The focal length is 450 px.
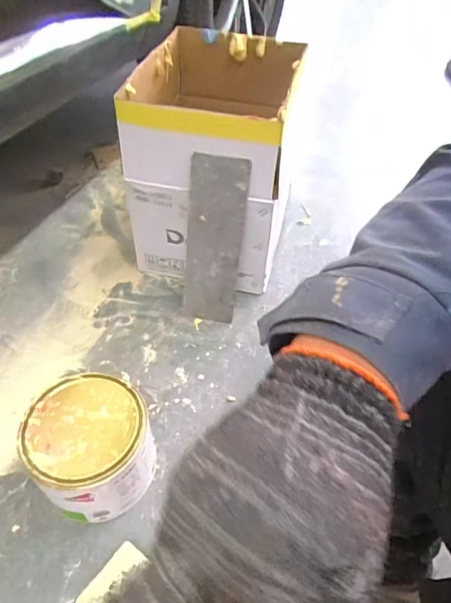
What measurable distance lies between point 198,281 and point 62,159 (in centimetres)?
66.5

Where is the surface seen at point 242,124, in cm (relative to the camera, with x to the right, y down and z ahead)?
(2.6, -27.2, 69.1)

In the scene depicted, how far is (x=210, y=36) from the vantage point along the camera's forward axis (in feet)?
3.018

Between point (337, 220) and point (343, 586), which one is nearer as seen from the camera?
point (343, 586)

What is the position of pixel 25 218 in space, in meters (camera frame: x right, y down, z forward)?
(-0.497, -0.206, 1.124)

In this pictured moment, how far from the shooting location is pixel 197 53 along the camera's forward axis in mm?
975

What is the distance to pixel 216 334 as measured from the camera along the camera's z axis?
2.785 ft

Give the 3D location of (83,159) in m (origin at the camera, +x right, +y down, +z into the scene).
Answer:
(-0.407, -0.407, 1.289)

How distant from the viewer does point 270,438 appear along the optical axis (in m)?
0.180

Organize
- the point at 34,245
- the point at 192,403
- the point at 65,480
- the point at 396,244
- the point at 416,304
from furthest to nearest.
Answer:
the point at 34,245 → the point at 192,403 → the point at 65,480 → the point at 396,244 → the point at 416,304

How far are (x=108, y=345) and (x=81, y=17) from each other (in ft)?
1.969

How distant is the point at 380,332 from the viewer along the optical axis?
202mm

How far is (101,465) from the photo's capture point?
550 mm

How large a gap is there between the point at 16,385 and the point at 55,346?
10.3 cm

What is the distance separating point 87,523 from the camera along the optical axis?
626 millimetres

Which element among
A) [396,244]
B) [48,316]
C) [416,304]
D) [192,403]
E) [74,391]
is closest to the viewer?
[416,304]

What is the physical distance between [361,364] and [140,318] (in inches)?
28.61

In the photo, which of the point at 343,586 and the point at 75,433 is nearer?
the point at 343,586

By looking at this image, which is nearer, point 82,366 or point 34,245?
point 82,366

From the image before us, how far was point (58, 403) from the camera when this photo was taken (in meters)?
0.604

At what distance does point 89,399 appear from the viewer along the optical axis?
24.00 inches

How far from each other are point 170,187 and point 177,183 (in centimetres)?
1.7

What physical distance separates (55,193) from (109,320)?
18.55 inches
